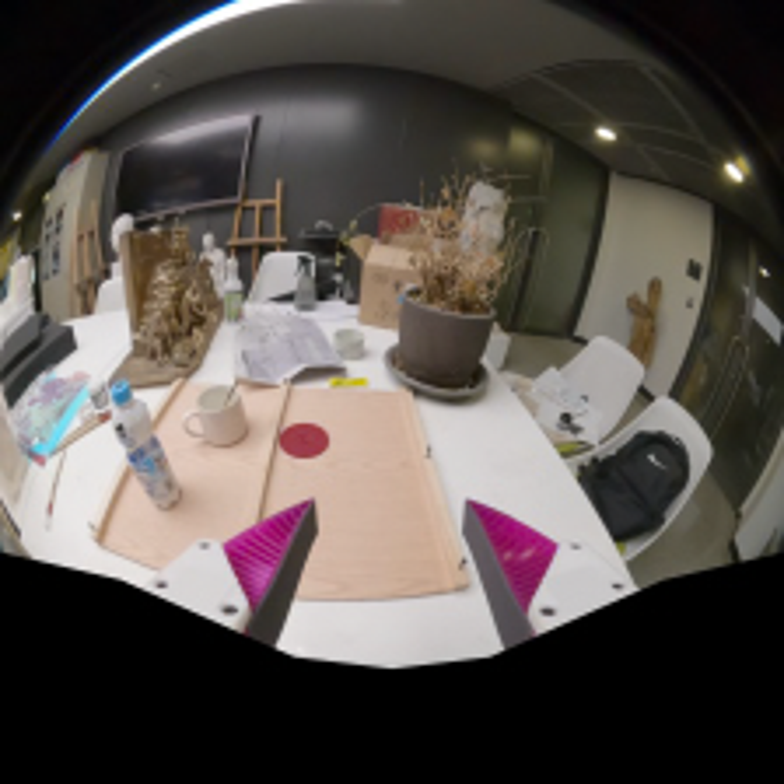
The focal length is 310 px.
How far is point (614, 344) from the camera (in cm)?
116.4
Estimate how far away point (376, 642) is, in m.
0.264
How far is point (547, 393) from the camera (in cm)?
135.7
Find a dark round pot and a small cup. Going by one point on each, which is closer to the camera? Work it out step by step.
Dark round pot: pixel (435, 348), depth ≈ 66.2 cm
Small cup: pixel (225, 421), depth ≈ 46.5 cm
Depths: 46.5 < 66.2
Answer: small cup
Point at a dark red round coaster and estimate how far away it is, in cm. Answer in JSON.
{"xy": [302, 442], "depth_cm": 52.9}
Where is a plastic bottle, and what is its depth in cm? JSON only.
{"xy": [159, 477], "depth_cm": 32.2}
